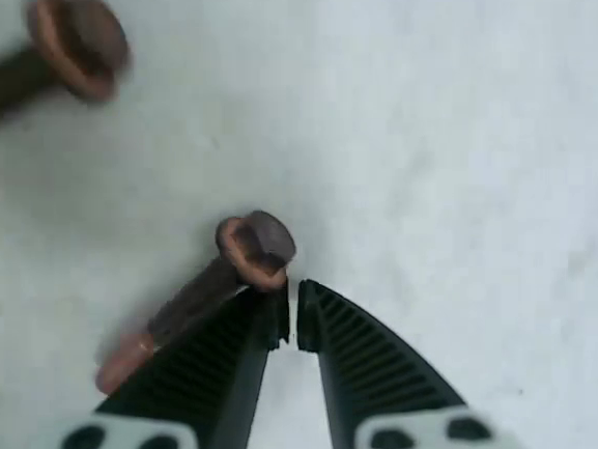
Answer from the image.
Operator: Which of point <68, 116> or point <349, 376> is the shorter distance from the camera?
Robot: Point <349, 376>.
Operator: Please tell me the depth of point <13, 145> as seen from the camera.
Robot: Roughly 12.7 centimetres.
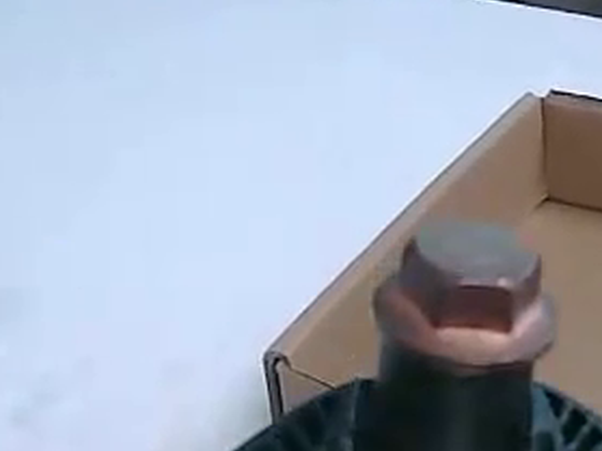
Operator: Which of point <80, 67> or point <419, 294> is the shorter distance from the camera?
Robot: Point <419, 294>.
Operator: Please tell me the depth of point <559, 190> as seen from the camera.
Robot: Roughly 33.0 centimetres.
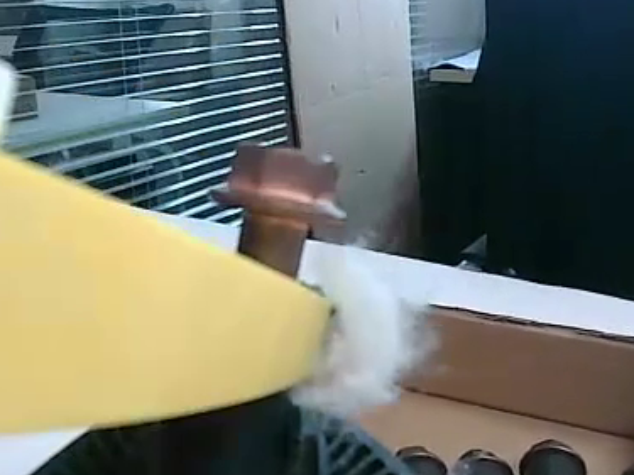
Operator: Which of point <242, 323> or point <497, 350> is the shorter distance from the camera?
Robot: Point <242, 323>.
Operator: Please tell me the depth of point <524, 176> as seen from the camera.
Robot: Roughly 75.5 centimetres.
